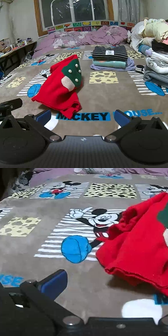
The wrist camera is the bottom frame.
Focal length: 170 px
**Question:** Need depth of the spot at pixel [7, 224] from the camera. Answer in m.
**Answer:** 0.589 m

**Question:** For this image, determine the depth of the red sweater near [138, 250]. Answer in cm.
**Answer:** 28.3 cm

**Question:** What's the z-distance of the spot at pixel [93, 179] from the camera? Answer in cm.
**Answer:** 113.1 cm

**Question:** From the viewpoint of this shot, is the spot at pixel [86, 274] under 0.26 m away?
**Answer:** no

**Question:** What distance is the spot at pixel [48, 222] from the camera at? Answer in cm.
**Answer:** 57.8 cm

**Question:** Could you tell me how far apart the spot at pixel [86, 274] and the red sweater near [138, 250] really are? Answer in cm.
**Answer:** 12.4 cm

